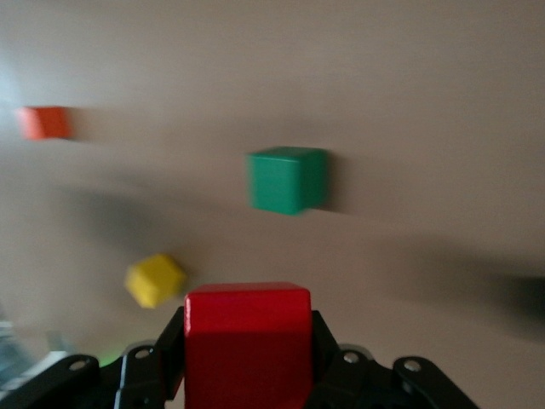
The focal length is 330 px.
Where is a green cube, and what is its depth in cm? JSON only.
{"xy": [288, 175], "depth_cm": 26.0}
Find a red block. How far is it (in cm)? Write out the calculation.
Position in the image: (249, 331)
Opposite edges: (185, 345), (311, 345)
Apparent span = 311 - 185 = 126 px
True span: about 5.1 cm
Depth = focal length * true span / apparent span = 330 * 5.1 / 126 = 13.4 cm
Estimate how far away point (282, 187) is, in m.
0.266
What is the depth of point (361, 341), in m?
0.324
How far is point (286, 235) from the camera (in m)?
0.342
